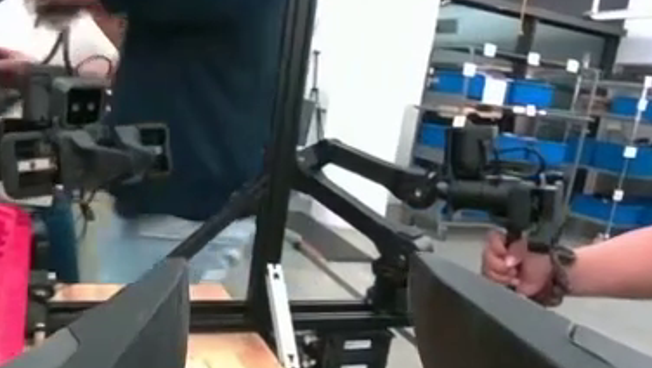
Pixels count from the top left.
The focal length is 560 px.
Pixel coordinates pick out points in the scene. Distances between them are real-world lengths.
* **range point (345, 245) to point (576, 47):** 3.26 m
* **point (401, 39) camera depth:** 5.00 m
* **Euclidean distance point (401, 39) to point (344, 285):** 2.33 m
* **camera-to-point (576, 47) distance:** 6.08 m
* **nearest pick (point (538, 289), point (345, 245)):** Point (538, 289)
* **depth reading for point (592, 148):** 6.20 m
